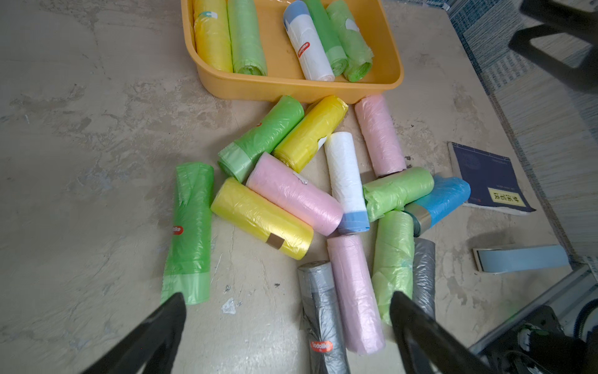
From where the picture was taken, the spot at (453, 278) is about 36.2 cm away.
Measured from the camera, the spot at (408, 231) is 30.2 cm away.
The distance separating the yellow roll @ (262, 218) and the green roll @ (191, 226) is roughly 7.7 cm.
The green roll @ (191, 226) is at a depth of 22.6 cm.
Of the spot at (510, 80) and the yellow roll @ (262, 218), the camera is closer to the yellow roll @ (262, 218).
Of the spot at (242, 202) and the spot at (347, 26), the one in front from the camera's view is the spot at (242, 202).
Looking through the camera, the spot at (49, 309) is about 20.7 cm away.
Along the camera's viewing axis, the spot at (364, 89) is 32.8 cm out.
